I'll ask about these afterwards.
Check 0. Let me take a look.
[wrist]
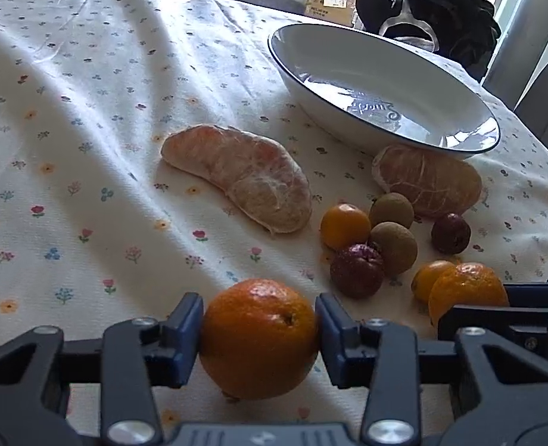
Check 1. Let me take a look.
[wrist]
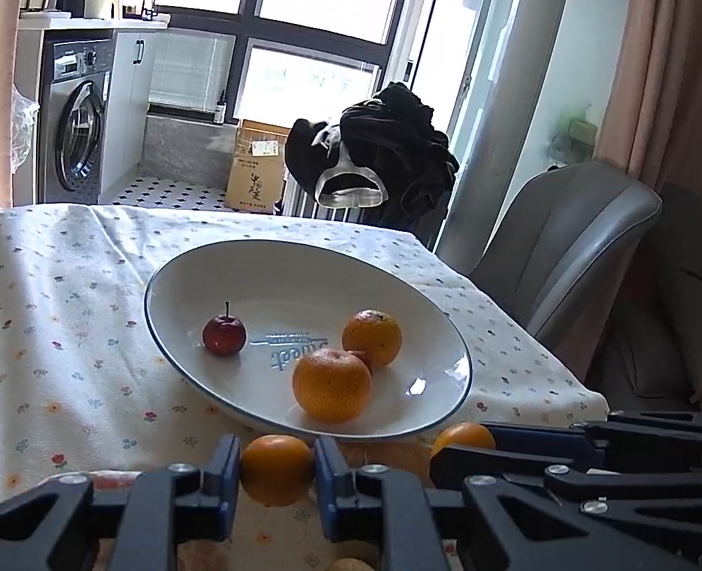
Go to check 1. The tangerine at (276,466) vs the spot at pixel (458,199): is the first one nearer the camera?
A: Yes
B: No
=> A: Yes
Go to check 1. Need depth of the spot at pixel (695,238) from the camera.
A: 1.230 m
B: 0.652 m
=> A: 1.230 m
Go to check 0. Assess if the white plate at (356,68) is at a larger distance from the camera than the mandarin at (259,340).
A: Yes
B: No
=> A: Yes
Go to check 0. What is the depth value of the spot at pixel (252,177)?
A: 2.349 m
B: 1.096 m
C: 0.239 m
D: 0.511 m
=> C: 0.239 m
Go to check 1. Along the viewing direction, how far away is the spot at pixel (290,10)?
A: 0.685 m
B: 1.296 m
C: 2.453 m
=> C: 2.453 m
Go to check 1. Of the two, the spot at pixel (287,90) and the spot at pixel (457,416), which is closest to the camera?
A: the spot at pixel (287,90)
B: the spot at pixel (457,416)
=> B: the spot at pixel (457,416)
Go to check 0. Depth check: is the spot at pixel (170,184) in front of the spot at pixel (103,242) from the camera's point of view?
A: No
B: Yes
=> A: No
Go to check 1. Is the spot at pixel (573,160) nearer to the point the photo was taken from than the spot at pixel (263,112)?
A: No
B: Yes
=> B: Yes
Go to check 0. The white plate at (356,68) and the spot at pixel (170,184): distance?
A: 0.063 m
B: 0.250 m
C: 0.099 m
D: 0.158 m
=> B: 0.250 m
